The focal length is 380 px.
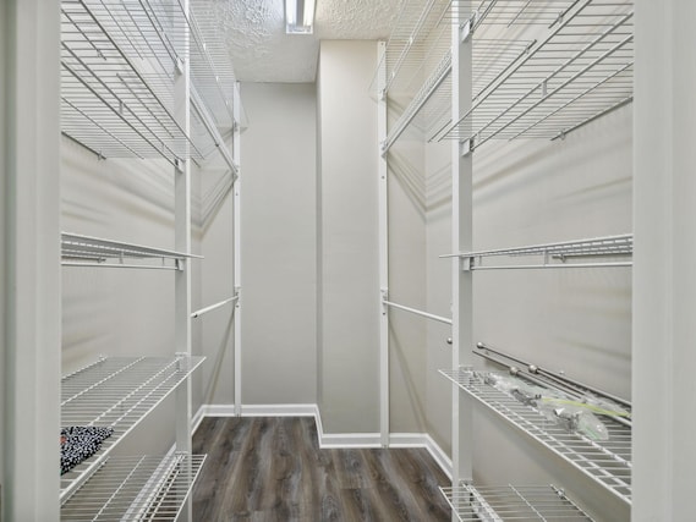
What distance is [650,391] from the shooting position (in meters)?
0.44

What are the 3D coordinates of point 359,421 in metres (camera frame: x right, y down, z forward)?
(0.06, 0.99, 2.33)

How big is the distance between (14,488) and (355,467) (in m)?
2.00

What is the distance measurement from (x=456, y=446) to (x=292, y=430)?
1558 mm

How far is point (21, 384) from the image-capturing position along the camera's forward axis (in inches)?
13.6

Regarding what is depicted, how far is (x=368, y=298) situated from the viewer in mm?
2370

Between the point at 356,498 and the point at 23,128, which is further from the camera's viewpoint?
the point at 356,498

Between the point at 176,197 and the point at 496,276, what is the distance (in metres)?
1.31

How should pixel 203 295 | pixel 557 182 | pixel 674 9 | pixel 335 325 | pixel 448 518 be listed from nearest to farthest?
pixel 674 9 < pixel 557 182 < pixel 448 518 < pixel 335 325 < pixel 203 295

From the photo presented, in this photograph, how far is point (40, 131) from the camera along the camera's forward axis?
0.37 metres

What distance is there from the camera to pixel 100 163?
1.32m

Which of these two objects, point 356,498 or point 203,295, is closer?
point 356,498

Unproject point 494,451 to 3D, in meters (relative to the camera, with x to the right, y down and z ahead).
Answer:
(0.58, 0.76, 1.52)

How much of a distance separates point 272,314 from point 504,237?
1853 mm

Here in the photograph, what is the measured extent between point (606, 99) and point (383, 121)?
4.96ft

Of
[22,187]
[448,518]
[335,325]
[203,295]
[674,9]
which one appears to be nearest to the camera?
[22,187]

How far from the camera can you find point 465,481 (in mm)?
1252

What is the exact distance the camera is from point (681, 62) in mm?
411

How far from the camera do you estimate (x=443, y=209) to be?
2.12m

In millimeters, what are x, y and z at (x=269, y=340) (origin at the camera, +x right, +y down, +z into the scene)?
(-596, 601, 2812)

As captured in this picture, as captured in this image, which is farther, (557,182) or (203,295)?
(203,295)

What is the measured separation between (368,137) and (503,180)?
1.09 meters

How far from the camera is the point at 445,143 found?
2.11 metres
